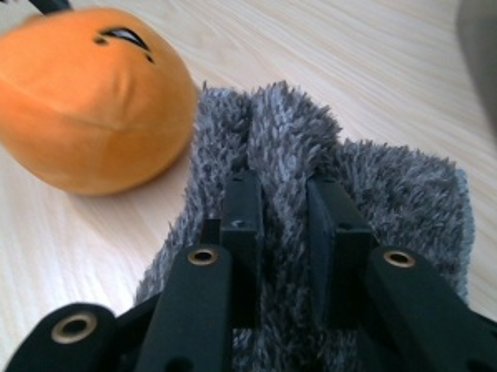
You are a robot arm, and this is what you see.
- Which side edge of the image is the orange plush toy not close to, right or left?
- right
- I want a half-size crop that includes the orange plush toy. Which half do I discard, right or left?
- right
